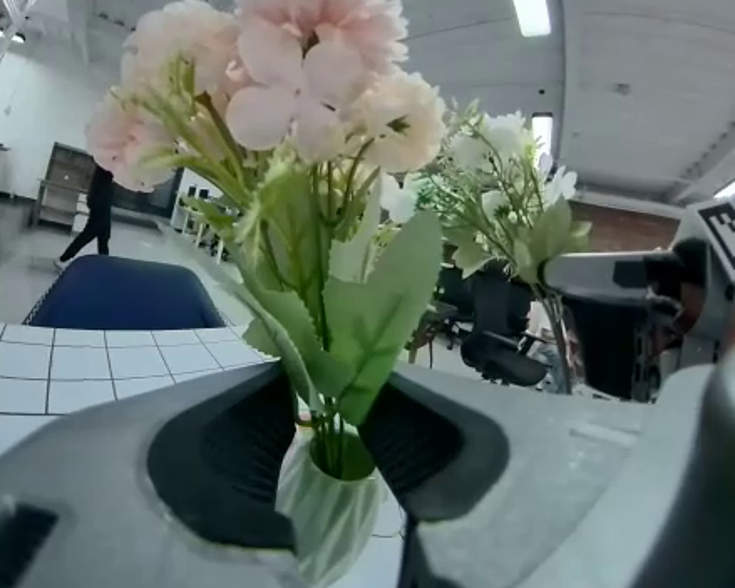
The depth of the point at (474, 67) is 180.1 centimetres.
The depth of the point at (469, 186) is 23.3 centimetres.
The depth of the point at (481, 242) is 24.8 centimetres.
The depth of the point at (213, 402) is 6.8 centimetres.
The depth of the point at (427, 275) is 8.4 centimetres.
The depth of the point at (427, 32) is 147.6 centimetres.
